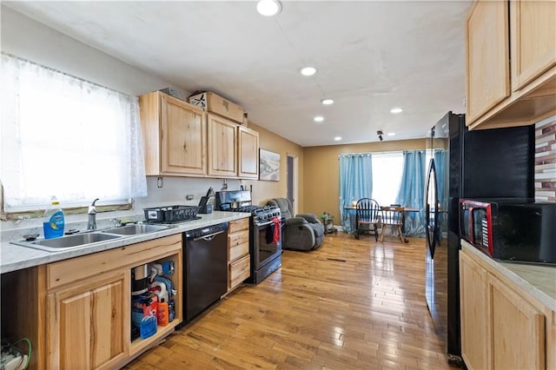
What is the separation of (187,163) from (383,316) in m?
2.46

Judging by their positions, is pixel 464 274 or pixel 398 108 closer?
pixel 464 274

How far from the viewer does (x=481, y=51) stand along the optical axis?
134 cm

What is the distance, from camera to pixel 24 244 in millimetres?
1394

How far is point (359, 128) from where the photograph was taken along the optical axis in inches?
186

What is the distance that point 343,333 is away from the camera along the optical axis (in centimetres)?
199

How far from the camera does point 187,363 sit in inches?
65.6

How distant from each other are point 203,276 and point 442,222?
2.09 meters

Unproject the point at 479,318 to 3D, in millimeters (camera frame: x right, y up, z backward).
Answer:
(1116, -740, -1314)

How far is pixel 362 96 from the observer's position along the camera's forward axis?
10.1 feet

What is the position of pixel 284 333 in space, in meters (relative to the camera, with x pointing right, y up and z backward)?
(0.05, -1.25, -1.99)

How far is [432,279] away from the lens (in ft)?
7.06

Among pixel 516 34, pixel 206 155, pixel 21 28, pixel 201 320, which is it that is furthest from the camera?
pixel 206 155

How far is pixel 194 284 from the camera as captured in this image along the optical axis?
6.93 feet

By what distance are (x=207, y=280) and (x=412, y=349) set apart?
1790 millimetres

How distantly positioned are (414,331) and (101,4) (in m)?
3.35

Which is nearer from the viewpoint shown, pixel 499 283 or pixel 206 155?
pixel 499 283

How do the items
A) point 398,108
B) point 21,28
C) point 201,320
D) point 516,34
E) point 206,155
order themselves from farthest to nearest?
point 398,108, point 206,155, point 201,320, point 21,28, point 516,34

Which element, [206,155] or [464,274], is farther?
[206,155]

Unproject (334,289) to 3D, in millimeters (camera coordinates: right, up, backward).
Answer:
(669, -1250, -2830)

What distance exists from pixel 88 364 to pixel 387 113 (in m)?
4.28

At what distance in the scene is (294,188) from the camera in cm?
651

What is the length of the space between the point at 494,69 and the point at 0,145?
284cm
